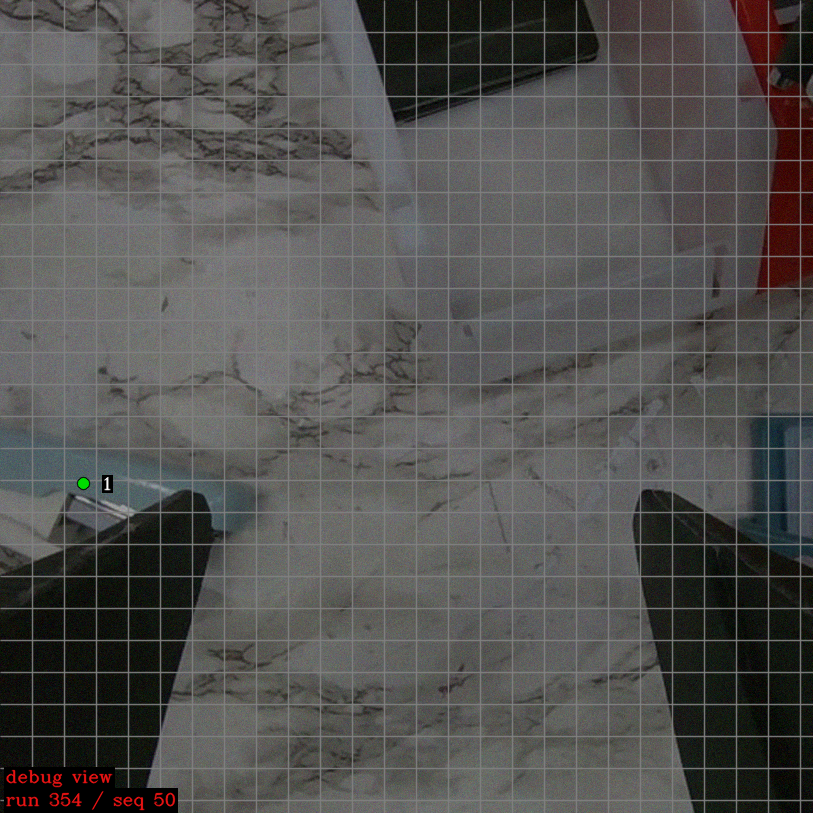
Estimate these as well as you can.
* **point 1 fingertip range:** 169 millimeters.
